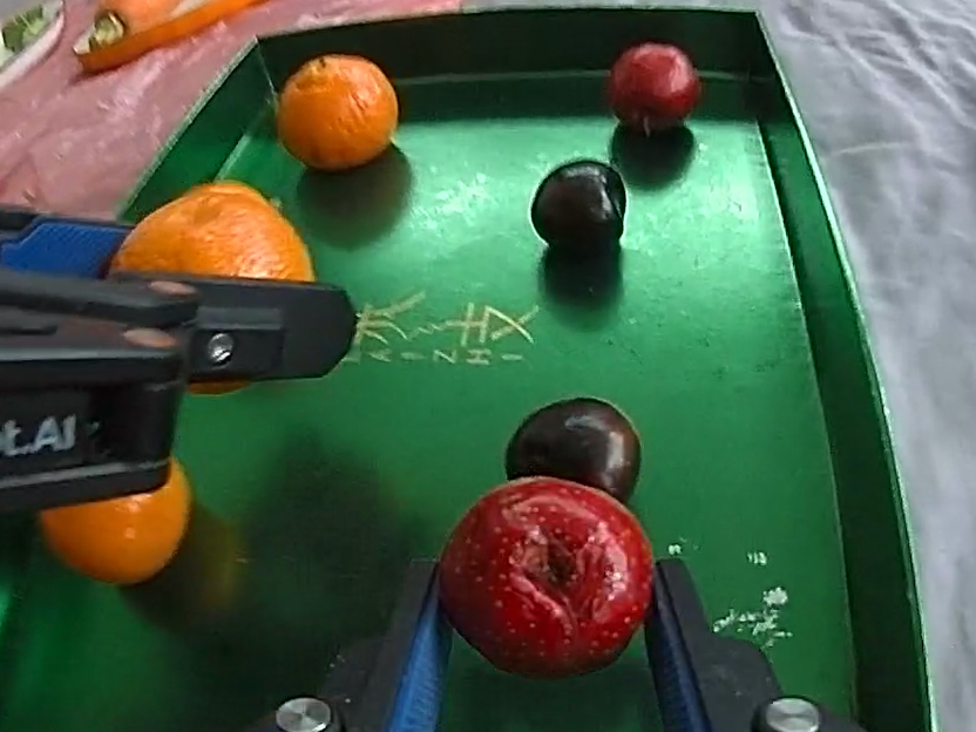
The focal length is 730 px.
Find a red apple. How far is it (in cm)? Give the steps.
Location: (543, 571)
Endpoints: (463, 517), (631, 636)
Span in pixels = sqrt((631 - 463)^2 + (636 - 517)^2) = 206 px
True span: about 3.0 cm
Distance = focal length * true span / span in pixels = 730 * 3.0 / 206 = 10.6 cm
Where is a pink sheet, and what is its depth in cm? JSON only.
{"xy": [61, 154], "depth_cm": 29.1}
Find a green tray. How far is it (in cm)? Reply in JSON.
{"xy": [726, 333], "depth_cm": 19.0}
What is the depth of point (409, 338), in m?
0.198
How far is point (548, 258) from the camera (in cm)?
21.4
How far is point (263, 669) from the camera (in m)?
0.143
